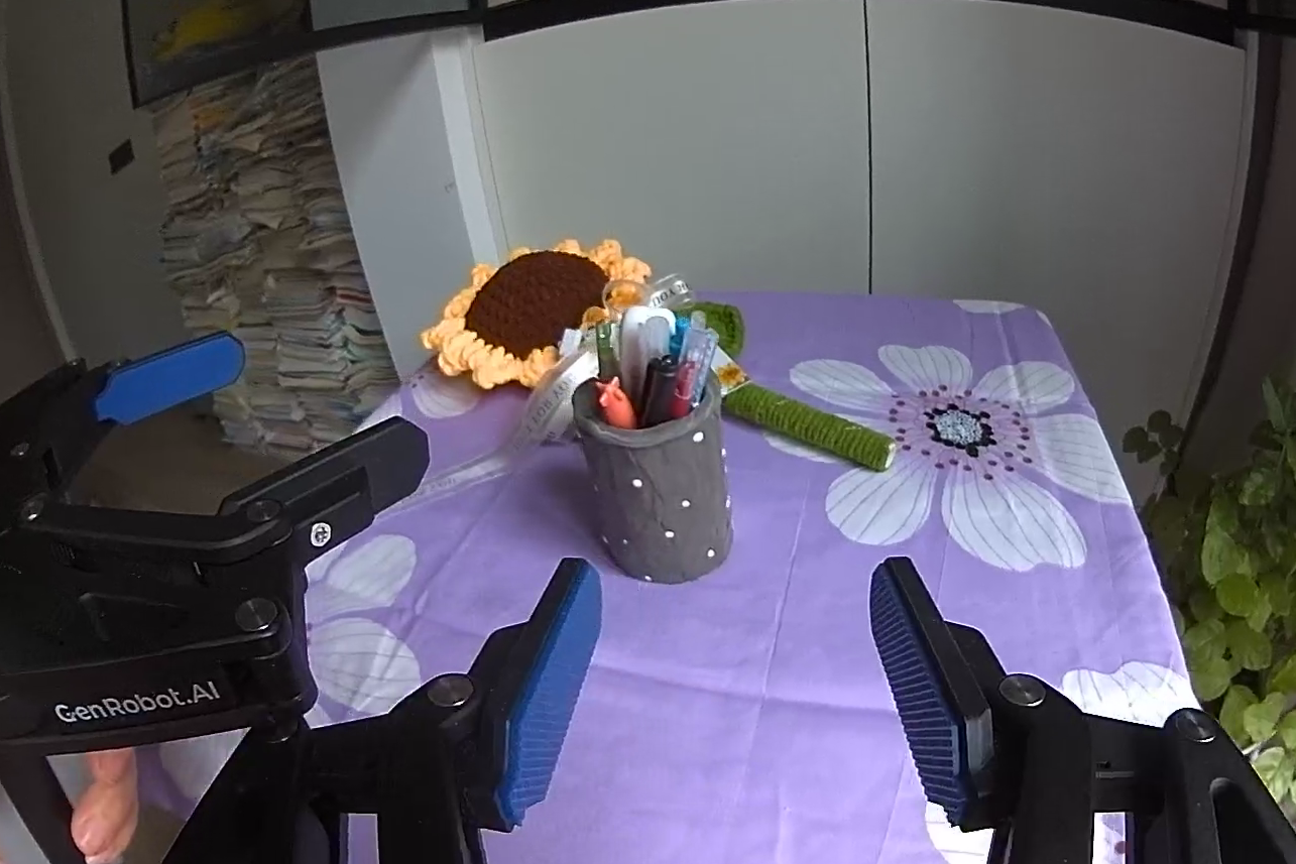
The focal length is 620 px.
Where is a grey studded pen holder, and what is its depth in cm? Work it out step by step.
Location: (662, 495)
Edge pixels: (593, 485), (725, 473)
Size in the image = sqrt((725 - 593)^2 + (485 - 473)^2) = 133 px
Real size ≈ 6.4 cm
Depth = focal length * real size / size in the image = 620 * 6.4 / 133 = 29.8 cm
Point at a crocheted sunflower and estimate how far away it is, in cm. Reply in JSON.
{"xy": [499, 332], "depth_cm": 47.9}
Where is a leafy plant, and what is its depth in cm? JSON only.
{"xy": [1261, 536], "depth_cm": 40.5}
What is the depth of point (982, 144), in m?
0.672
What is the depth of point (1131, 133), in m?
0.613
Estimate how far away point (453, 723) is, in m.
0.069
